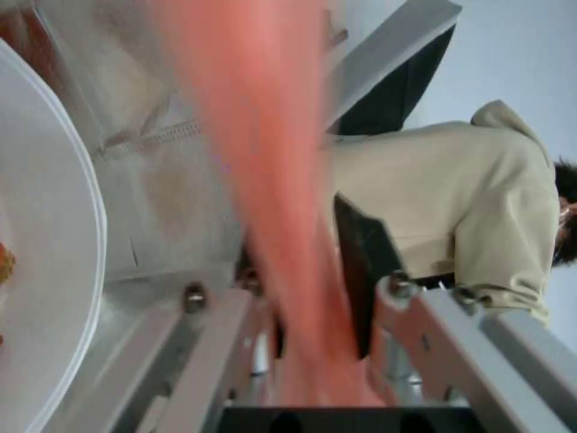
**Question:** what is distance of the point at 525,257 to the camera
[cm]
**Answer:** 60.7 cm

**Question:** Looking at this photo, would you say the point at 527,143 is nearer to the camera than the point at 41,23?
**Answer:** No

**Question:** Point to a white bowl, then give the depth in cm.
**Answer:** 48,240, 26.3 cm

